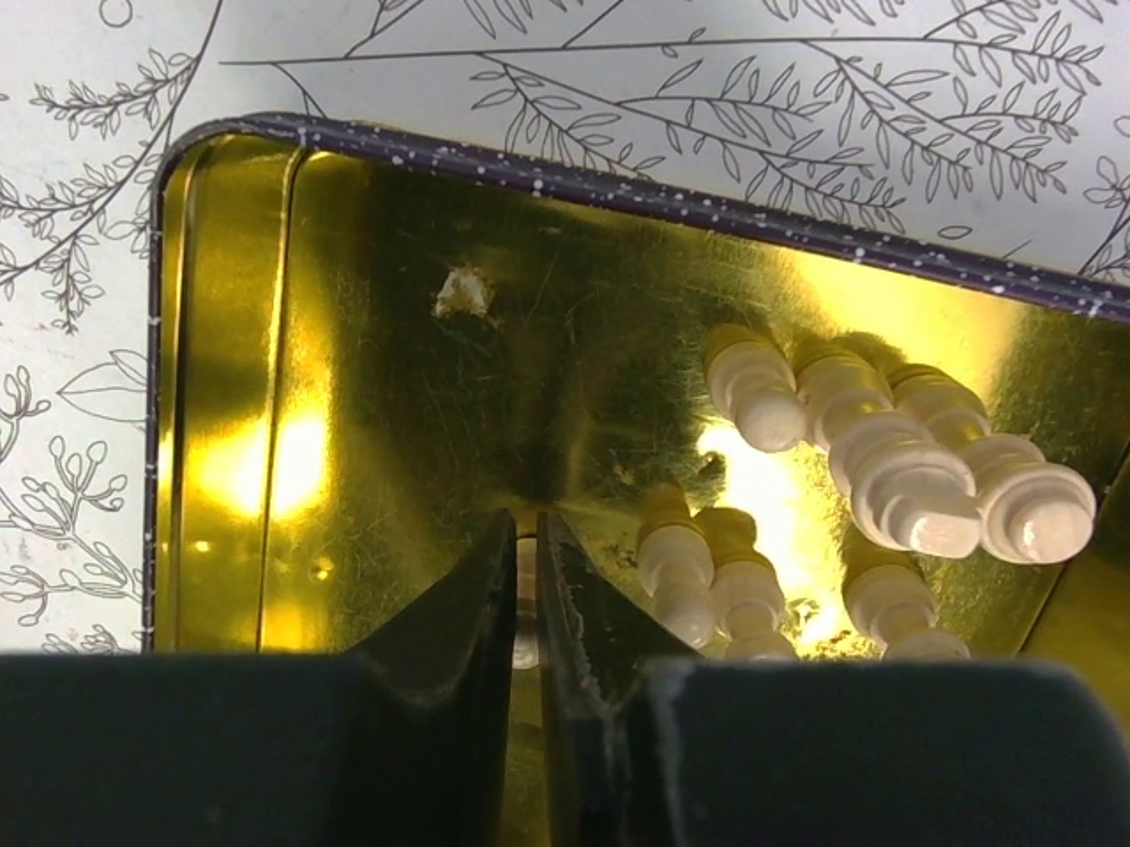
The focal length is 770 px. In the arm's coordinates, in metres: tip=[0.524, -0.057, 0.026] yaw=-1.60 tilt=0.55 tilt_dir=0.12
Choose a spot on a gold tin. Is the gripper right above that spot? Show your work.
Gold tin: pixel (438, 300)
Where the gripper would land: (534, 494)
Error right in the picture ~ -0.018 m
Error up in the picture ~ 0.042 m
Picture right, in the arm's axes = (cos(yaw), sin(yaw)) = (cos(-1.60), sin(-1.60)) = (-0.029, -1.000)
Picture up, in the arm's axes = (-sin(yaw), cos(yaw)) = (1.000, -0.029)
Move = error right * picture right + error up * picture up = -0.018 * (-0.029, -1.000) + 0.042 * (1.000, -0.029) = (0.043, 0.017) m
New position = tip + move = (0.524, -0.057) + (0.043, 0.017) = (0.567, -0.040) m
Length of the move = sqrt(0.043**2 + 0.017**2) = 0.046 m
Lined up (within 0.02 m)? 0.046 >= 0.02, so no
